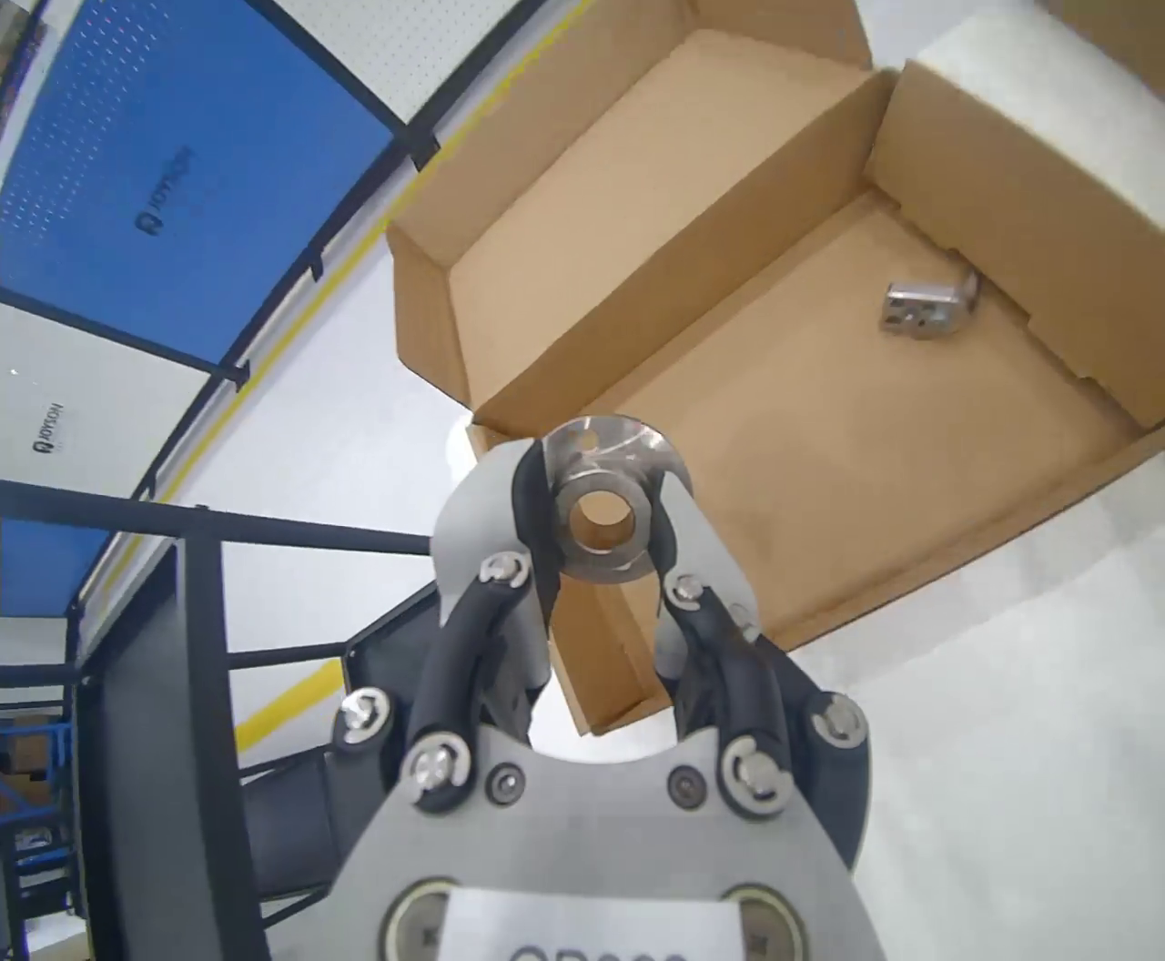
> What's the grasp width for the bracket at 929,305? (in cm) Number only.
2.9
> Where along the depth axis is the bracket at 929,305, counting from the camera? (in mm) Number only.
219
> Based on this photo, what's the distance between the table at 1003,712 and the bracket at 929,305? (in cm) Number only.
20.1
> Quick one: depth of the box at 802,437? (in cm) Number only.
24.5
